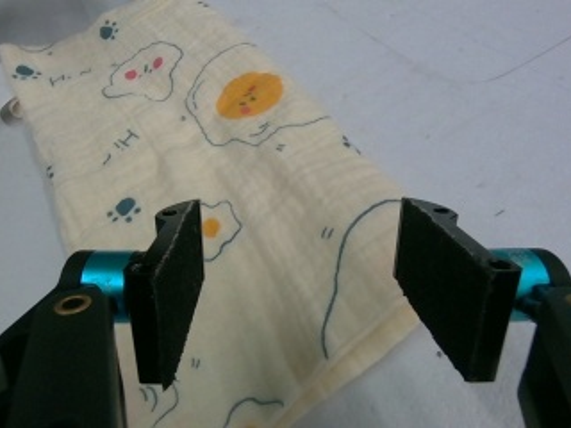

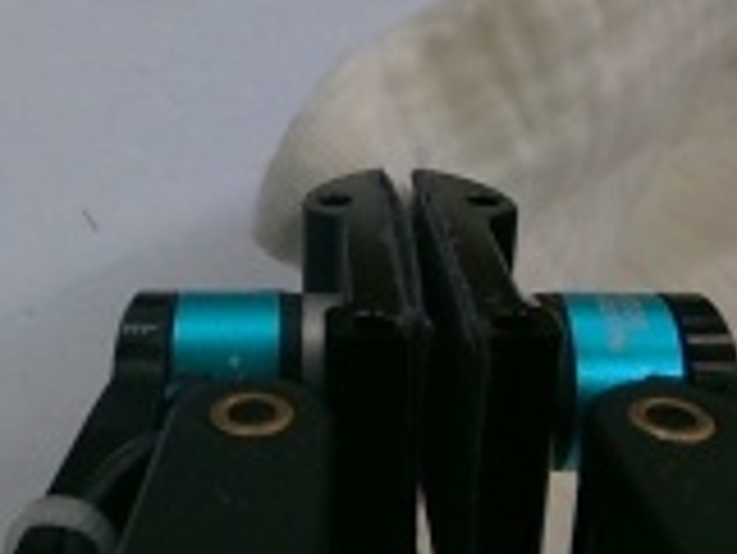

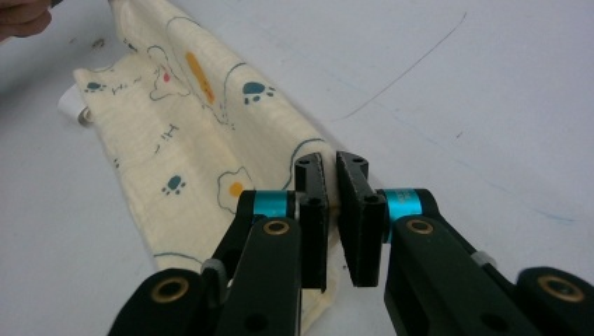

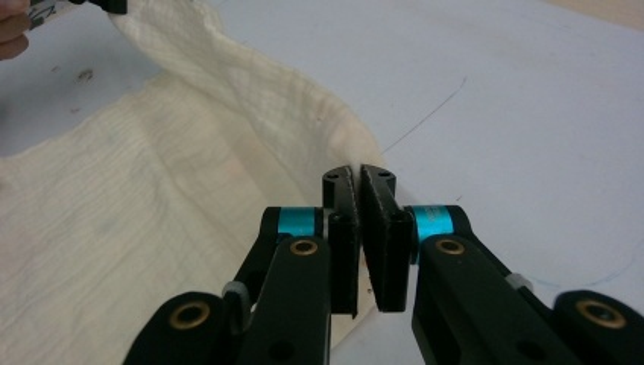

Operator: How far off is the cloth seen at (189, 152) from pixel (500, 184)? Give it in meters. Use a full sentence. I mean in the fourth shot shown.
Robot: A straight line from pixel (500, 184) to the cloth seen at (189, 152) would be 0.211 meters long.
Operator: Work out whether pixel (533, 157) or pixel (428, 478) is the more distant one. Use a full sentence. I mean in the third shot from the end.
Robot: Comparing pixel (533, 157) with pixel (428, 478), the object at greater depth is pixel (533, 157).
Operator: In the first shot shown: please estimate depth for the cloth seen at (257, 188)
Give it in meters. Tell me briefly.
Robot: The depth of the cloth seen at (257, 188) is 0.185 meters.
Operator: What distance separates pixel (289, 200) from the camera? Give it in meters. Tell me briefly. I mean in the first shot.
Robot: The distance from the camera to pixel (289, 200) is 0.173 meters.
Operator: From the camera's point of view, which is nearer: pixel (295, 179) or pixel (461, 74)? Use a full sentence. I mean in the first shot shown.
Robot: Of the two, pixel (295, 179) and pixel (461, 74), the one nearest the camera is pixel (295, 179).
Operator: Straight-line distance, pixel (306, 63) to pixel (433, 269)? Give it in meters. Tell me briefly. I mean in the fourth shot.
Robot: The estimated distance from pixel (433, 269) to pixel (306, 63) is 0.249 meters.
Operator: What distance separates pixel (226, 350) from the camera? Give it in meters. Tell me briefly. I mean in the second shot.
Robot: The camera is separated from pixel (226, 350) by 0.086 meters.
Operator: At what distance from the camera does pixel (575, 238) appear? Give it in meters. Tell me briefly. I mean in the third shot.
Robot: Pixel (575, 238) sits 0.128 meters from the camera.
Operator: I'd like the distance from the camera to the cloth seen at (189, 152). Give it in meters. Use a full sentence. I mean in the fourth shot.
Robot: Judging by eye, the cloth seen at (189, 152) is 0.247 meters from the camera.
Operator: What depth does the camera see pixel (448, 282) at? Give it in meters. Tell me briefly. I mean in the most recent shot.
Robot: The distance between the lens and pixel (448, 282) is 0.059 meters.
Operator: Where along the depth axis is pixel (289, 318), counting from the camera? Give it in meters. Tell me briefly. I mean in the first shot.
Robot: The range from the camera to pixel (289, 318) is 0.150 meters.
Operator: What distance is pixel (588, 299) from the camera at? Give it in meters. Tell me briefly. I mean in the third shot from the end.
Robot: Measured from the camera, pixel (588, 299) is 0.089 meters away.
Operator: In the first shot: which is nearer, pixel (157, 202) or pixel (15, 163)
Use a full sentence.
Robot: Of pixel (157, 202) and pixel (15, 163), the camera is closer to pixel (157, 202).
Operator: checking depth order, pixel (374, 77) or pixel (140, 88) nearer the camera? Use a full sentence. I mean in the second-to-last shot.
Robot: Of pixel (374, 77) and pixel (140, 88), the camera is closer to pixel (374, 77).
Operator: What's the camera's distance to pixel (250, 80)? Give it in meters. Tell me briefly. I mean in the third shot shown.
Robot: The camera sees pixel (250, 80) at a depth of 0.171 meters.
